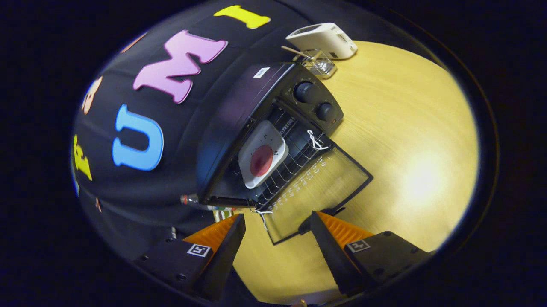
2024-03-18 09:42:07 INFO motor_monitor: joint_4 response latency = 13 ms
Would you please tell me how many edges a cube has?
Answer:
A cube has 12 edges.
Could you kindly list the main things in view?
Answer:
In view are a black toaster oven with its door open, a whitish item holding something dark red, a wire rack, a white object, a pale wooden table, colourful letters on a dark backdrop and two gripper fingers with orange parts.
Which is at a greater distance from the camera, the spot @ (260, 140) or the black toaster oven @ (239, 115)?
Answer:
The spot @ (260, 140) is further.
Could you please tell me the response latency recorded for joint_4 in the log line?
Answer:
The response latency recorded for joint_4 is 13 ms.
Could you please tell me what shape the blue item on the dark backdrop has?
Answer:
It is shaped like the letter U.
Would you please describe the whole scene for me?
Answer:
A wide, round view from a gripper looks down on a pale wooden surface with a black toaster oven whose door is open. Inside the oven there is something whitish with a dark red item on it, resting on a wire rack. Behind it is a dark backdrop with colourful letters, and a white object sits nearby on the table.
